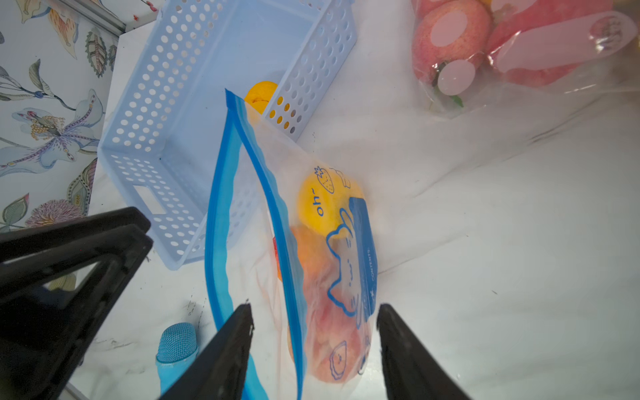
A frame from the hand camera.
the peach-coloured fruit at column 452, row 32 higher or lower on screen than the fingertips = higher
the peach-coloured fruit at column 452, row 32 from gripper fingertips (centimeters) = 21.5
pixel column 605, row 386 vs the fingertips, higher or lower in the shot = lower
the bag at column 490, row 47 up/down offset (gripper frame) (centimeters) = 10.3 up
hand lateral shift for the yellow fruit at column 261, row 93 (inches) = 2.4 left
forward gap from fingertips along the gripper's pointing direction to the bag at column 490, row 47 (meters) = 0.127
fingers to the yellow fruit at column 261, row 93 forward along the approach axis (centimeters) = 20.9
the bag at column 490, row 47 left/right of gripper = right
